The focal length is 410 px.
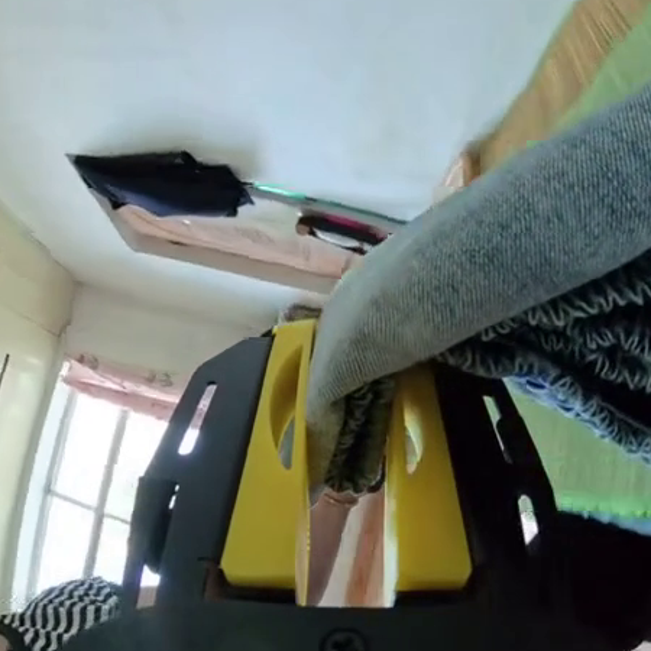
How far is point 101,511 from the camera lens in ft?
15.70

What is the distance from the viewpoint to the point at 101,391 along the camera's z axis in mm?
4800

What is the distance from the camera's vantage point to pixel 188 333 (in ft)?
15.78

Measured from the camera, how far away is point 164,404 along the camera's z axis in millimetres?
4735

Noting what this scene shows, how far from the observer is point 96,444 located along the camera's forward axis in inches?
194.55

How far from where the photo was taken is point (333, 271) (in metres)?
3.37

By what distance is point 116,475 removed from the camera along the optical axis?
4.88m
